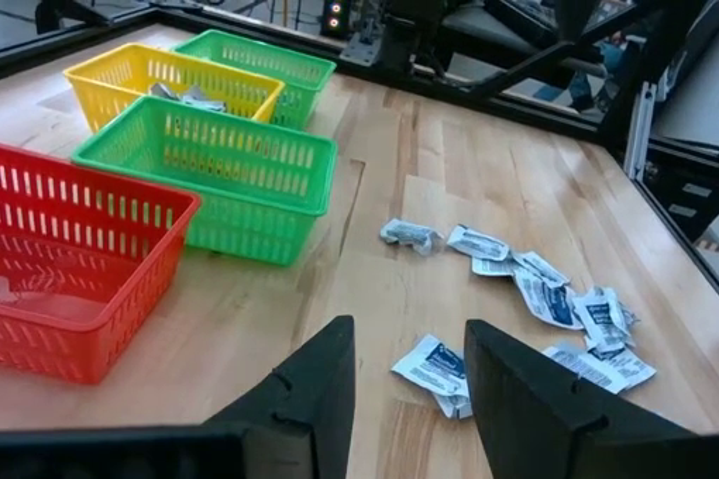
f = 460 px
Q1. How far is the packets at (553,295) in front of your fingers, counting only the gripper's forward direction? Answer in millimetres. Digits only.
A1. 236

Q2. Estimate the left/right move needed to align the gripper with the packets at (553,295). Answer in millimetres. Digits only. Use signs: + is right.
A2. 133

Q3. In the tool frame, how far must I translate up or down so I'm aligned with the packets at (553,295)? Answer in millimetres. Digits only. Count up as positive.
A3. -97

